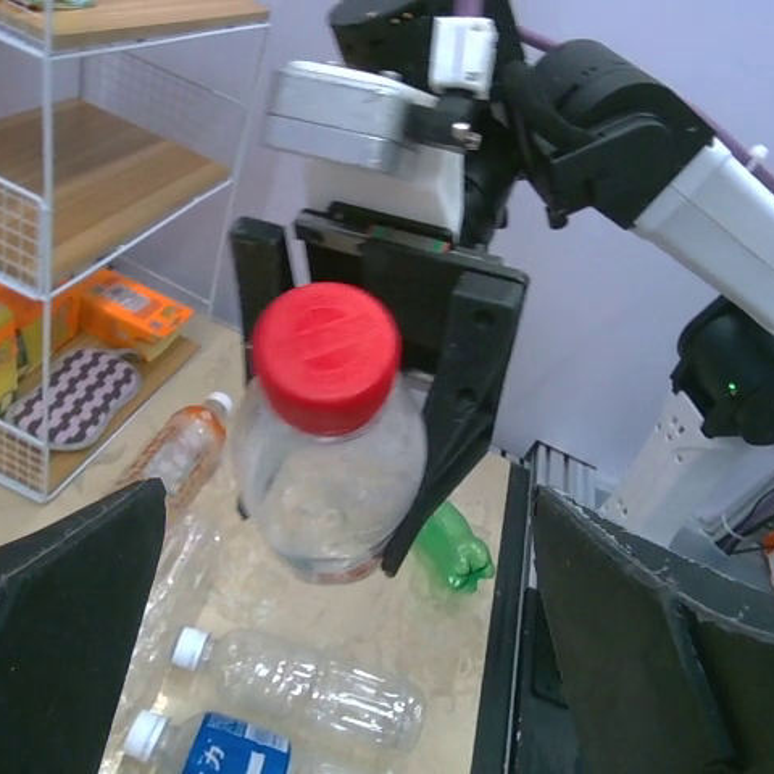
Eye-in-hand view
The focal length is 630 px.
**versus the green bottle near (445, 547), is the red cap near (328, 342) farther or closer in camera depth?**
closer

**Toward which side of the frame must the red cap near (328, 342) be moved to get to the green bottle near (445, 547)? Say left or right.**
right

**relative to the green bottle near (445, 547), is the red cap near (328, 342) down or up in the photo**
up

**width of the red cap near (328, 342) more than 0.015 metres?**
yes

